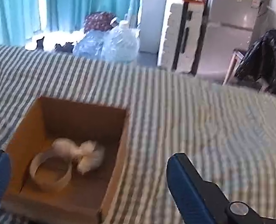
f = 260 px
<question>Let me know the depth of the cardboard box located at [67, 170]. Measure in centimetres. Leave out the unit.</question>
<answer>50.2</answer>
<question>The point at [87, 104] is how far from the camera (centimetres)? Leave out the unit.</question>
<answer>49.9</answer>
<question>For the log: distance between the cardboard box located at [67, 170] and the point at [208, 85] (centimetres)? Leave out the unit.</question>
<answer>48.9</answer>
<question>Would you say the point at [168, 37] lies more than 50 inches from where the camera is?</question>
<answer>Yep.</answer>
